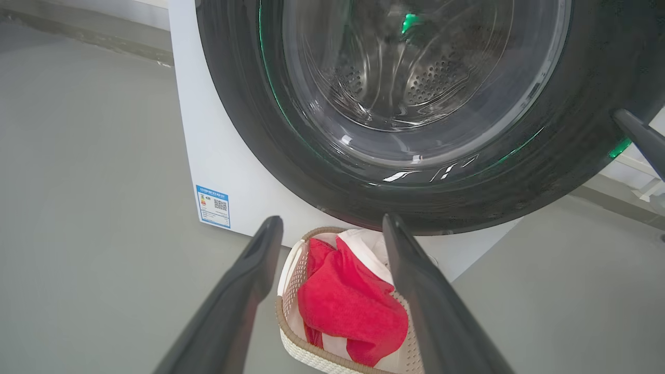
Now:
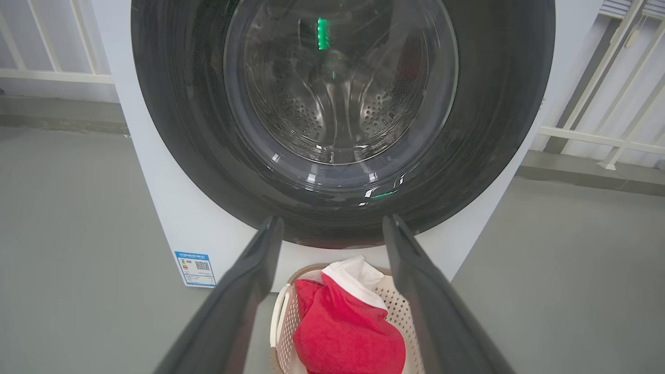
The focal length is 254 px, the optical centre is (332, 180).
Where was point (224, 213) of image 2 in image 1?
[252, 157]
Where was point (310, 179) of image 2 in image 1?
[344, 141]
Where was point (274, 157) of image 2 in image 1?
[313, 104]
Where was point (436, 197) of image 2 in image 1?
[478, 186]
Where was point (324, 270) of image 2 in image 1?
[340, 234]
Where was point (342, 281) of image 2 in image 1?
[356, 249]
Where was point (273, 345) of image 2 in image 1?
[280, 294]
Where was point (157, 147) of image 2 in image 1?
[198, 74]
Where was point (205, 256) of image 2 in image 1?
[225, 196]
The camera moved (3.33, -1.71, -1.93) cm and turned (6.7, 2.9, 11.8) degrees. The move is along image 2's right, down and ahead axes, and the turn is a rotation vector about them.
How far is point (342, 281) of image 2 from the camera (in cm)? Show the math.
Match in image 1: (356, 249)
Lens distortion: small
Without the rotation = (356, 249) rotated by (-6.7, -2.9, -11.8) degrees = (361, 276)
Shift in x = 361 − 342 = 19 px
Pixels from centre = 361 − 332 = 29 px
Depth = (focal length × move right − pixels from centre × move ahead) / shift = (254 × 3.33 − 29 × (-1.93)) / 19 = (845.82 − (-55.97)) / 19 = 901.79 / 19 = 47.5 cm
